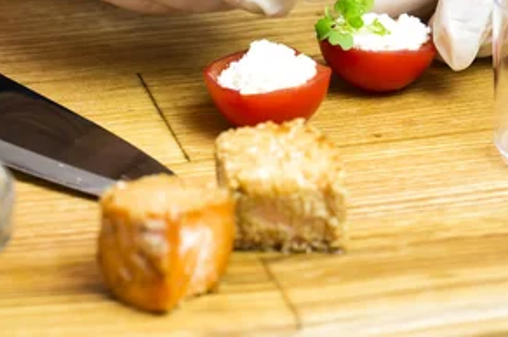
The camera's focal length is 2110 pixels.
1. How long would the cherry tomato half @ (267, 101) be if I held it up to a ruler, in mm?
36 mm
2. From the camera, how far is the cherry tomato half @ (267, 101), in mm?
665 mm
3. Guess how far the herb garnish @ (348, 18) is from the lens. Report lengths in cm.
69.5 cm
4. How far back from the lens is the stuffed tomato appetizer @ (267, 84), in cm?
66.8 cm
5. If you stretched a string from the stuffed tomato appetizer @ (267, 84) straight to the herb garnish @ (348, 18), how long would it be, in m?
0.043 m
